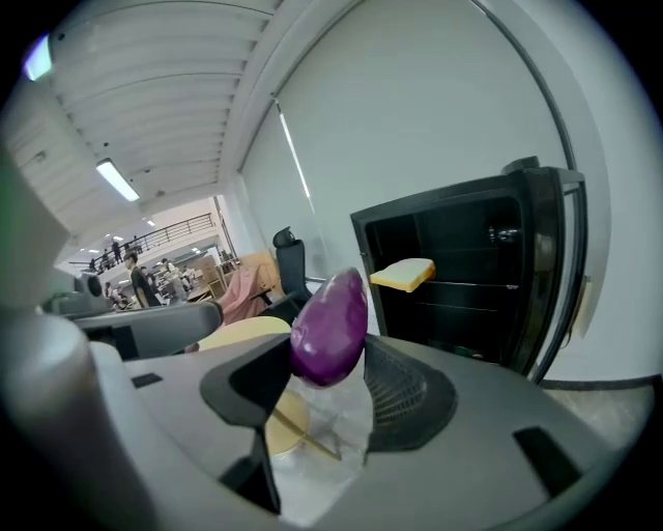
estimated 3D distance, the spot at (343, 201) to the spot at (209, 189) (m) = 3.61
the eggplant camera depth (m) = 0.09
